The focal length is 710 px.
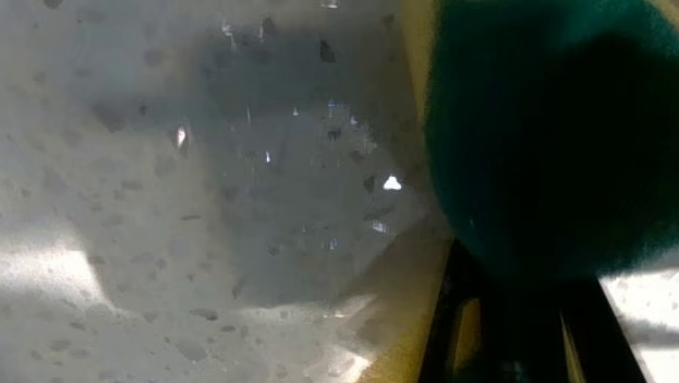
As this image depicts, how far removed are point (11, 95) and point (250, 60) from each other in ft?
0.115

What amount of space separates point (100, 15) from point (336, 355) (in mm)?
74

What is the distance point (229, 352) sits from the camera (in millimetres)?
143

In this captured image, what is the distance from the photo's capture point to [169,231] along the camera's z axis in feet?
0.415

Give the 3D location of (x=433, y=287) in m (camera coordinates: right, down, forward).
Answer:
(0.018, 0.018, 0.131)

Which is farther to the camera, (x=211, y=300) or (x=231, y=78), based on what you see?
(x=211, y=300)

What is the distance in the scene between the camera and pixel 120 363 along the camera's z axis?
147 millimetres

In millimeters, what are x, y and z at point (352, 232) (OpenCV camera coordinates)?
(3, 7, 124)

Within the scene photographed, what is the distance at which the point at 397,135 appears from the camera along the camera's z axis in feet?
0.372

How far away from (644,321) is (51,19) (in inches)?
4.54

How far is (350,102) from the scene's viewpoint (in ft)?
0.362

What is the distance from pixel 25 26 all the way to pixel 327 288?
62mm

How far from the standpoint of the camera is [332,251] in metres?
0.127

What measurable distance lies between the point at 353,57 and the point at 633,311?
76mm

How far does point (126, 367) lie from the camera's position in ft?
0.483

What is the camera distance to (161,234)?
12.7 centimetres

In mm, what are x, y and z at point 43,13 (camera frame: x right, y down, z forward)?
(-39, -23, 105)

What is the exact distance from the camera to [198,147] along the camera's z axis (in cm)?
11.6

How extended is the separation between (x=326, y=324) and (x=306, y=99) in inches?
1.88
